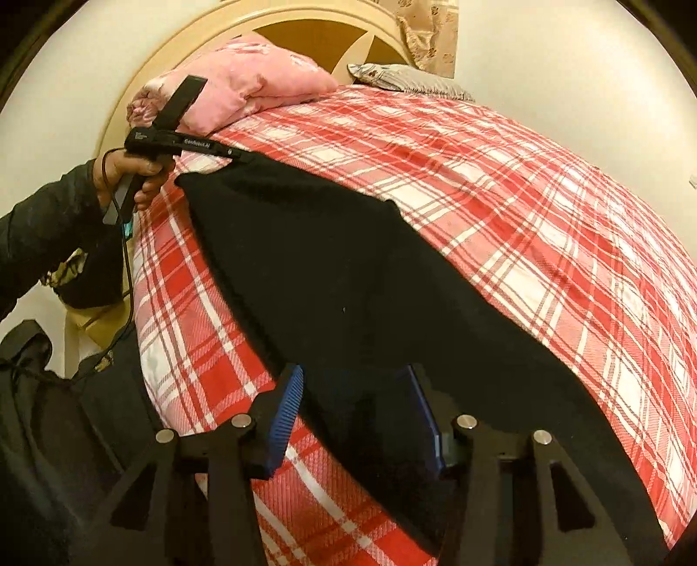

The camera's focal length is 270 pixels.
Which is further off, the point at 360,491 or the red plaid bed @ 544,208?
The red plaid bed @ 544,208.
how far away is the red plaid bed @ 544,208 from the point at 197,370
19.6 in.
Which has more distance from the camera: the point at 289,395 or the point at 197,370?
The point at 197,370.
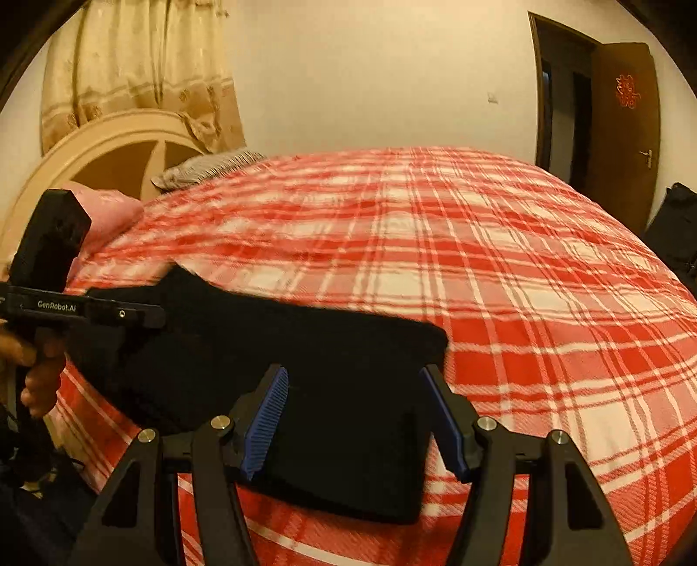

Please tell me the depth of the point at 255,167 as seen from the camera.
45.0 in.
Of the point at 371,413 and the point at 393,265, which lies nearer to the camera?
The point at 371,413.
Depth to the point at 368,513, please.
4.2 in.
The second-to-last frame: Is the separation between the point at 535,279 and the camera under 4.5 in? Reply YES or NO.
NO.
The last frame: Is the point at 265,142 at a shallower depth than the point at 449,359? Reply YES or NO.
NO.
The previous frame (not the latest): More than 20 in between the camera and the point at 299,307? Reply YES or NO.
NO.
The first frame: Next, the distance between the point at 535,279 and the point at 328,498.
10.5 in.
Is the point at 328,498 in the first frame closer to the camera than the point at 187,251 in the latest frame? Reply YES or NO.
YES.
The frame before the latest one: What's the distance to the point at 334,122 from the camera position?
19.3 in.
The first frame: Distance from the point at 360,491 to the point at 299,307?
5.2 in.
